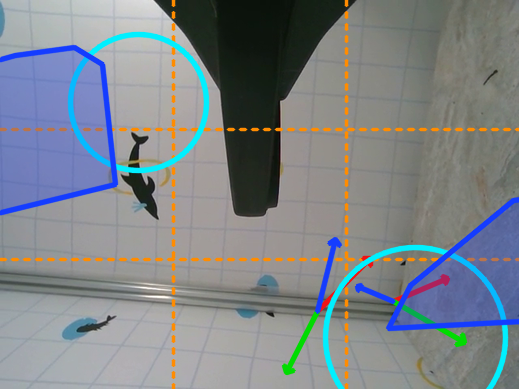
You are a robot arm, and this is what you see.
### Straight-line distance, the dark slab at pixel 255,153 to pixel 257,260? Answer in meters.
Around 0.637m, point to point.

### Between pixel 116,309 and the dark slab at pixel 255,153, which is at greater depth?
pixel 116,309

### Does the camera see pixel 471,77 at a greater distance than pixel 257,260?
No.

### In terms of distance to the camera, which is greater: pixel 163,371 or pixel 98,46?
My answer is pixel 98,46.

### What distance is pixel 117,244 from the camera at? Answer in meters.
Roughly 0.707m from the viewpoint.

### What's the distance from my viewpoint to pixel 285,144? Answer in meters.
It's 0.658m away.

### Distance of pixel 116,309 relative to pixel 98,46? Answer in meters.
About 0.544m, straight-line.

